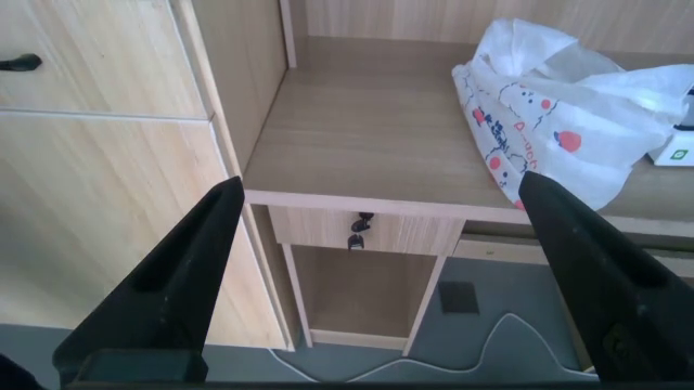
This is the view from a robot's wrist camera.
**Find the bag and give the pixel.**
<564, 98>

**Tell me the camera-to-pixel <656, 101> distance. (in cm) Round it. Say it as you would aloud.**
Thirty-five centimetres.

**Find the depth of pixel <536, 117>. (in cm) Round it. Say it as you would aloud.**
Forty-five centimetres.

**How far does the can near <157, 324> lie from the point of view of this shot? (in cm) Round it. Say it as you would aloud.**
No can in view.

